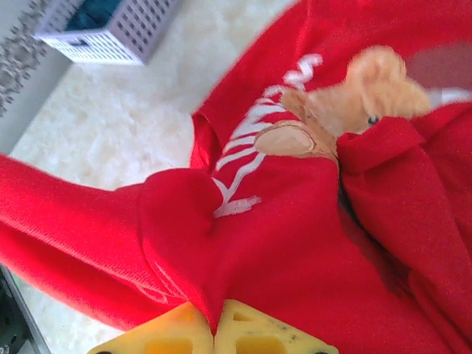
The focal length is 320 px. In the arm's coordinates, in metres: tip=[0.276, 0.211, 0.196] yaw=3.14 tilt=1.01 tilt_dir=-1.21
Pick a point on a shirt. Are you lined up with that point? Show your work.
Shirt: pixel (318, 242)
Spot straight below the gripper: (215, 317)
Error right in the picture ≈ 0.018 m
Error up in the picture ≈ 0.041 m
Picture right, in the arm's axes = (cos(yaw), sin(yaw)) = (cos(3.14), sin(3.14)) = (-1.000, 0.002)
Picture up, in the arm's axes = (-sin(yaw), cos(yaw)) = (-0.002, -1.000)
Move = error right × picture right + error up × picture up = 0.018 × (-1.000, 0.002) + 0.041 × (-0.002, -1.000) = (-0.018, -0.041) m
New position = tip + move = (0.276, 0.211) + (-0.018, -0.041) = (0.258, 0.170) m
Length of the move = √((-0.018)² + (-0.041)²) = 0.045 m
Lined up (within 0.02 m)? 0.045 ≥ 0.02, so no
